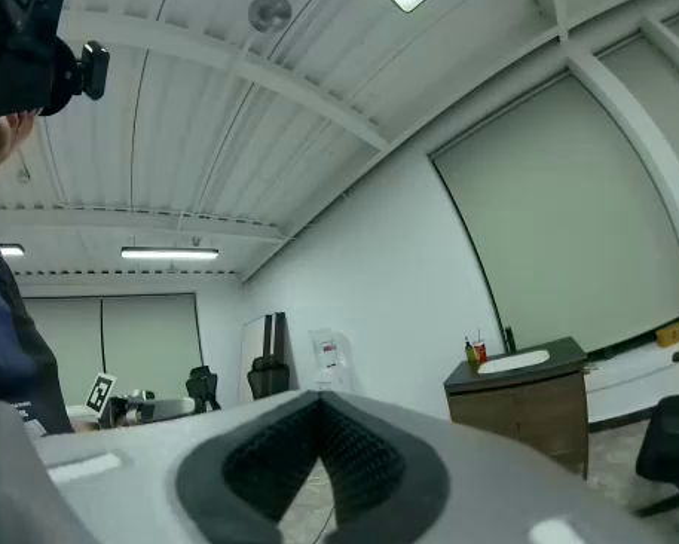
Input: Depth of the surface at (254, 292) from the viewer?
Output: 4.06 metres
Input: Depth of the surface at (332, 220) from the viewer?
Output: 2.65 metres
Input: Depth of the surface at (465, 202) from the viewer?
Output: 1.75 metres
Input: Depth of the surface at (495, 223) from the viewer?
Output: 1.59 metres
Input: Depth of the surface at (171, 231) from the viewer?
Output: 2.08 metres
